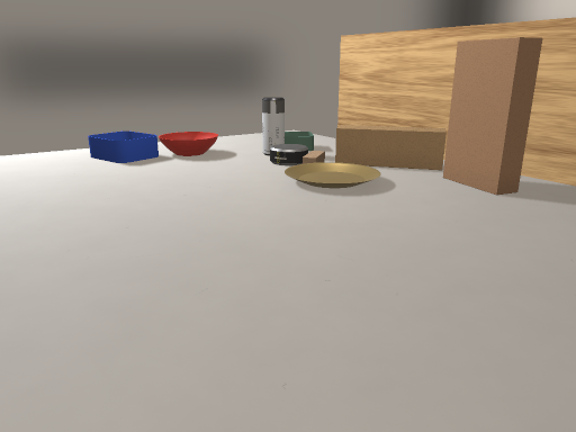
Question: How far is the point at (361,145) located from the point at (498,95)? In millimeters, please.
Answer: around 305 mm

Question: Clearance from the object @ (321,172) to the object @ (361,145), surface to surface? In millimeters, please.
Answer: around 64 mm

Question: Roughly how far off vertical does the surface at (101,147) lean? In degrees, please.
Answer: around 0 deg

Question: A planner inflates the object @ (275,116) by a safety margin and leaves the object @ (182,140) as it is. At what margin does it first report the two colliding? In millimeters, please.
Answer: around 109 mm

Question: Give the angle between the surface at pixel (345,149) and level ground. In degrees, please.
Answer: around 90 deg

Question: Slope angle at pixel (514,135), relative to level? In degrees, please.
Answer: around 90 deg

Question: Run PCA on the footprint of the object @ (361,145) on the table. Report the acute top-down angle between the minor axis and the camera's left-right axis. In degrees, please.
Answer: around 74 deg

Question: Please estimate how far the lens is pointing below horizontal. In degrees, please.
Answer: around 18 deg

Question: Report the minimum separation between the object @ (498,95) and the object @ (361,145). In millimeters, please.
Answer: around 54 mm

